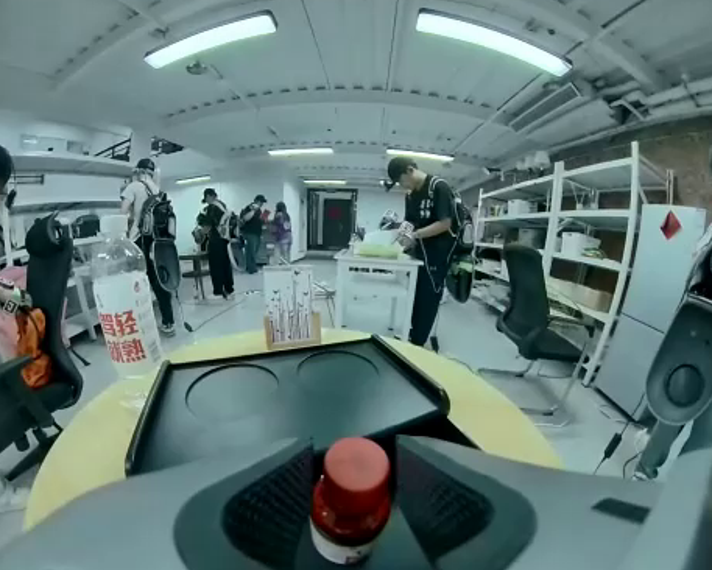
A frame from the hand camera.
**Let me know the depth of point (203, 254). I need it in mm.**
Somewhere near 3112 mm.

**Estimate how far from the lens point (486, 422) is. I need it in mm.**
Estimated at 240 mm.

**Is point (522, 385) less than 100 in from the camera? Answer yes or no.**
yes

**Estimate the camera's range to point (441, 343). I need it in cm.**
Point (441, 343) sits about 220.8 cm away.

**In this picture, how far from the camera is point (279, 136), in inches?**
That's 166.7 in.

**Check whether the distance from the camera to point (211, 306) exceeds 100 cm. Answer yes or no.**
yes

